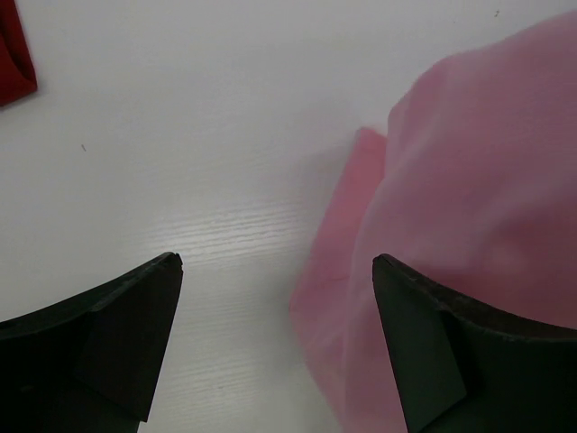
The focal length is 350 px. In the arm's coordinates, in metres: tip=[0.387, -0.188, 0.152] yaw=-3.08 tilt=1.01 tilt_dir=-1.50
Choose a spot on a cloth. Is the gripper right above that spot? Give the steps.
Cloth: pixel (16, 69)
Going straight down, the gripper lands at: (286, 261)
Error right in the picture ≈ -0.214 m
Error up in the picture ≈ 0.152 m
Picture right, in the arm's axes = (cos(yaw), sin(yaw)) = (cos(-3.08), sin(-3.08)) = (-0.998, -0.062)
Picture up, in the arm's axes = (-sin(yaw), cos(yaw)) = (0.062, -0.998)
Move = error right × picture right + error up × picture up = -0.214 × (-0.998, -0.062) + 0.152 × (0.062, -0.998) = (0.223, -0.138) m
Goal = tip + move = (0.387, -0.188) + (0.223, -0.138) = (0.610, -0.326) m
Distance to move = √(0.223² + (-0.138)²) = 0.262 m
Lined up (within 0.02 m)? 0.262 ≥ 0.02, so no
